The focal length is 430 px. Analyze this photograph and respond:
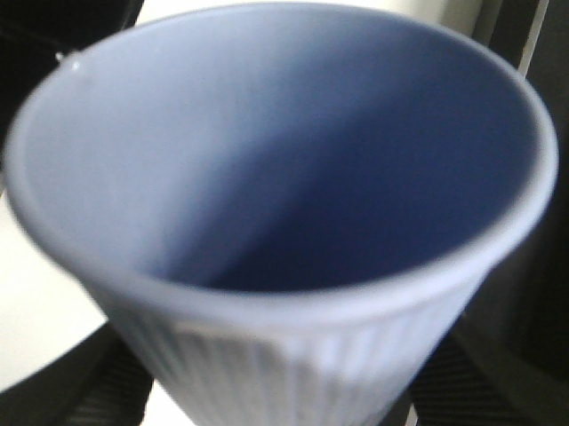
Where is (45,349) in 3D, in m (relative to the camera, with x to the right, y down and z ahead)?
(-0.199, 0.120, 0.361)

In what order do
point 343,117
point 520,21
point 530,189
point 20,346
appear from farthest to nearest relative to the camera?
point 20,346 → point 520,21 → point 343,117 → point 530,189

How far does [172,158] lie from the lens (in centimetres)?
10.8

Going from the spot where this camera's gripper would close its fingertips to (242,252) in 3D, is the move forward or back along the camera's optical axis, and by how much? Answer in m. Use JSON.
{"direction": "forward", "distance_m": 0.022}

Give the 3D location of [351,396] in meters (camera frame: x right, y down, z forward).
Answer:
(0.010, 0.031, 0.071)

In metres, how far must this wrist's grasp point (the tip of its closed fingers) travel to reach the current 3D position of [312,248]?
0.029

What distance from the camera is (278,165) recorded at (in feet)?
0.409

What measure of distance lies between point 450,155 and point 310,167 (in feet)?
0.144

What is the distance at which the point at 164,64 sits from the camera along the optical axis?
0.317 feet

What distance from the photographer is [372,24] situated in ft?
0.314

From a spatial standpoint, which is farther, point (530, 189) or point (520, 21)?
point (520, 21)

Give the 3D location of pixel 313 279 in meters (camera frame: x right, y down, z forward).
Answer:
(0.008, 0.025, 0.144)

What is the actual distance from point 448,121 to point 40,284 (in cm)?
37.1

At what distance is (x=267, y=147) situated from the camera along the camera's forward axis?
0.121 meters

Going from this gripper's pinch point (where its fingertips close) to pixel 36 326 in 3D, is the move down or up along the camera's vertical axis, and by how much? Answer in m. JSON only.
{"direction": "down", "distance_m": 0.069}

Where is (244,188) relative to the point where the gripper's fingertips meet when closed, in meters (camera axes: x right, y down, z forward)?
(-0.013, -0.036, 0.010)

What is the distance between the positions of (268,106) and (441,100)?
1.70 inches

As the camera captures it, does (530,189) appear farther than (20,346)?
No

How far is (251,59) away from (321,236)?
5.8 cm

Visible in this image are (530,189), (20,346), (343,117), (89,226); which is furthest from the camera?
(20,346)

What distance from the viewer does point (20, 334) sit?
36.0cm

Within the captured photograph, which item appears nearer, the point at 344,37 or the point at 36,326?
the point at 344,37

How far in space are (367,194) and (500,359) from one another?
5.2 centimetres

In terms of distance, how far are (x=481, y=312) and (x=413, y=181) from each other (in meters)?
0.284

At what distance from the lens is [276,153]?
0.401ft

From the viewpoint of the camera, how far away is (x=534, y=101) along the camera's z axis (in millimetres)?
68

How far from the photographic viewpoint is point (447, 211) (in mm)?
90
